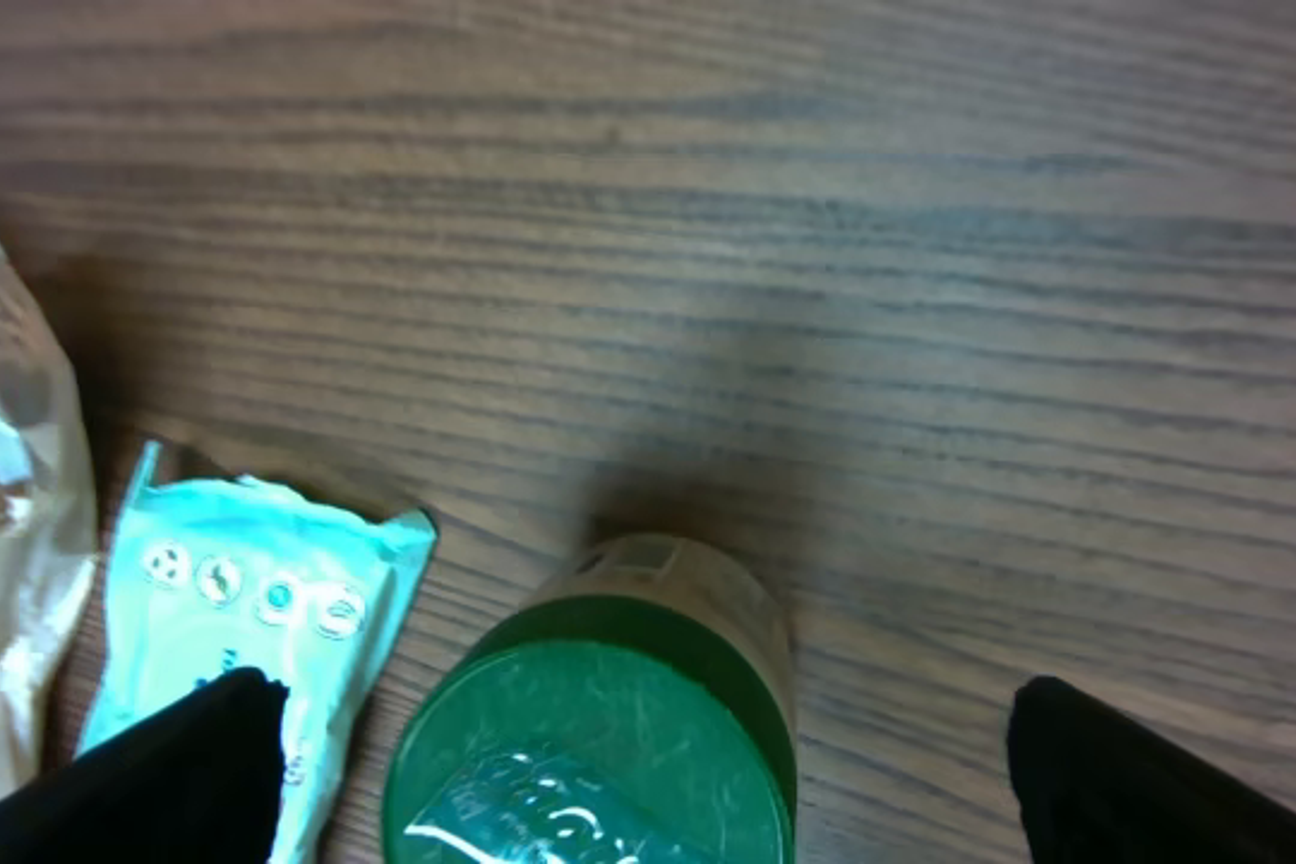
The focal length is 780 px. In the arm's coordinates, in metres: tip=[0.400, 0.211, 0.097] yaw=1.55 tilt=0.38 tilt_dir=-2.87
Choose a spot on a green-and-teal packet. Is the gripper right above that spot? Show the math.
Green-and-teal packet: at (258, 579)
Where the gripper would land: (683, 645)
Error right in the image ≈ -0.112 m
Error up in the image ≈ -0.009 m, after correcting for the viewing angle (in raw pixels, the point is above the landing spot)
Image right, in the arm's axes = (cos(yaw), sin(yaw)) = (cos(1.55), sin(1.55)) = (0.021, 1.000)
Image up, in the arm's axes = (-sin(yaw), cos(yaw)) = (-1.000, 0.021)
Move = error right × image right + error up × image up = -0.112 × (0.021, 1.000) + (-0.009) × (-1.000, 0.021) = (0.007, -0.112) m
Goal = tip + move = (0.400, 0.211) + (0.007, -0.112) = (0.407, 0.099) m
Distance to move = √(0.007² + (-0.112)²) = 0.112 m
Lined up (within 0.02 m)? 0.112 ≥ 0.02, so no
